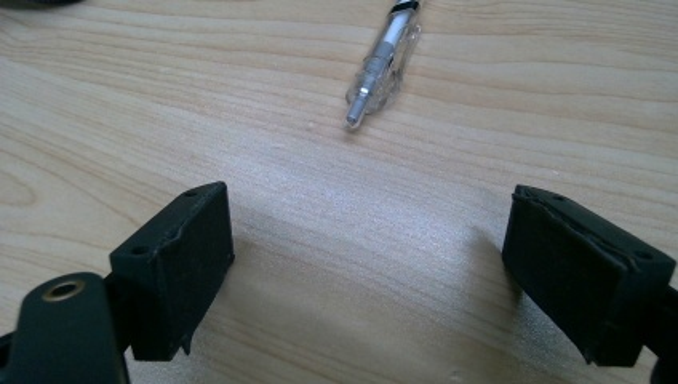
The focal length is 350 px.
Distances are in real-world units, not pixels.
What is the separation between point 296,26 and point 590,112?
0.119 meters

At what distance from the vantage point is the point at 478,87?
0.130 meters

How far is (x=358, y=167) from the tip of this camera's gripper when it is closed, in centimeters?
1.7

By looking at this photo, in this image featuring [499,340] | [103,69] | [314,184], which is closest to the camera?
[499,340]

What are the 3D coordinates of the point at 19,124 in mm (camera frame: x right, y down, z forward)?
(-113, -25, 122)

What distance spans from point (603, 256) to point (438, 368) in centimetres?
4.7

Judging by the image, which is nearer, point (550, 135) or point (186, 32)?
point (550, 135)

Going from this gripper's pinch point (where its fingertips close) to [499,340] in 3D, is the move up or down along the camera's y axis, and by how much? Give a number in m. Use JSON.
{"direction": "down", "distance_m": 0.030}

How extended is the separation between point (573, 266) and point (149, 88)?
143 millimetres

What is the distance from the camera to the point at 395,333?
0.300ft

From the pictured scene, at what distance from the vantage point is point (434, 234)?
0.341ft

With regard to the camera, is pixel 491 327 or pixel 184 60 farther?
pixel 184 60

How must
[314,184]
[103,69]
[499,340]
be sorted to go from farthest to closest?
[103,69] > [314,184] > [499,340]

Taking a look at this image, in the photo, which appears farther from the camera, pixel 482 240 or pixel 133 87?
pixel 133 87

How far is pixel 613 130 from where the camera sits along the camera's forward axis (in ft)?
0.398

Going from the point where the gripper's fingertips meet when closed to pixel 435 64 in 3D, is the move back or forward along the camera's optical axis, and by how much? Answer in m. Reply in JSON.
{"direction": "forward", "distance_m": 0.023}

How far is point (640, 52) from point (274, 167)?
15.3cm

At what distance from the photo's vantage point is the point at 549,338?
91 millimetres

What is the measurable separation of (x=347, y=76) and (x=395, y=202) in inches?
2.17

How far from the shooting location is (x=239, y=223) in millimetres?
106

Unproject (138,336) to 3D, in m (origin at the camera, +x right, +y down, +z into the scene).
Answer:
(-0.037, 0.027, 0.064)

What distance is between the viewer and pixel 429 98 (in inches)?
5.02

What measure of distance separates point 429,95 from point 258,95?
0.063 m

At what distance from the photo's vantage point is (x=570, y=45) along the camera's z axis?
0.141 m

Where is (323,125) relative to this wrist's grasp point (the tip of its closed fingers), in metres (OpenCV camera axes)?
(-0.014, -0.032, 0.010)

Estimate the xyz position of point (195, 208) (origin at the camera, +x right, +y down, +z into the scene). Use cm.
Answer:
(-3.0, 0.3, 7.4)

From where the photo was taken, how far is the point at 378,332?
0.301 ft
